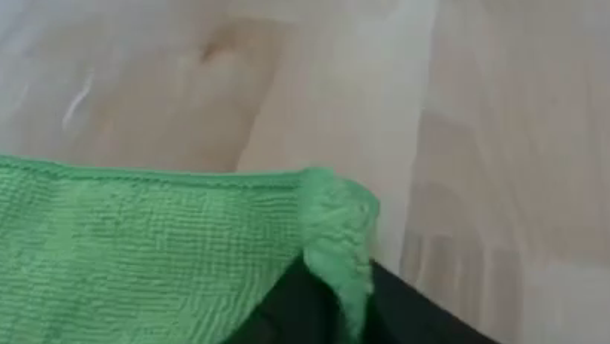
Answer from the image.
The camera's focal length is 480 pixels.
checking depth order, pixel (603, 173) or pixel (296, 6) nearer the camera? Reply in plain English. It looks like pixel (603, 173) is nearer.
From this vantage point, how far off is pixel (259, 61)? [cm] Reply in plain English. That's 13.1 centimeters.
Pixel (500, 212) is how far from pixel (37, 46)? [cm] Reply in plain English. About 13.9 centimeters.
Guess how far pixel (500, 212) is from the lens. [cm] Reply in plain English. It's 10.2 centimeters away.
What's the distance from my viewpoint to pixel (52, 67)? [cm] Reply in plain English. The camera is 13.9 centimeters from pixel (52, 67).
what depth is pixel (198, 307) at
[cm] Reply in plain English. Roughly 9.5 centimeters from the viewpoint.
